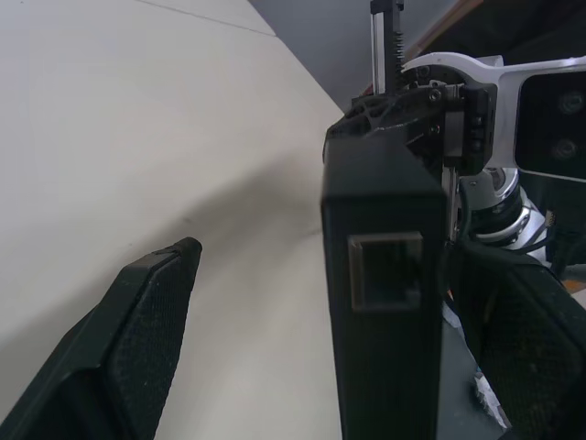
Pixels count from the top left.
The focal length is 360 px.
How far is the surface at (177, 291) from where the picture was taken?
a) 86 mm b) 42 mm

a

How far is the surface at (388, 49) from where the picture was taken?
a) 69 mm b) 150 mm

b

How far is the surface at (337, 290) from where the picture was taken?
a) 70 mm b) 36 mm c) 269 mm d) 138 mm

a

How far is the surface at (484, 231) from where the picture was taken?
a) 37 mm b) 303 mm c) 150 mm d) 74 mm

b

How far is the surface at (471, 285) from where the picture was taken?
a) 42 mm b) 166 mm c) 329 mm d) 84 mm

d

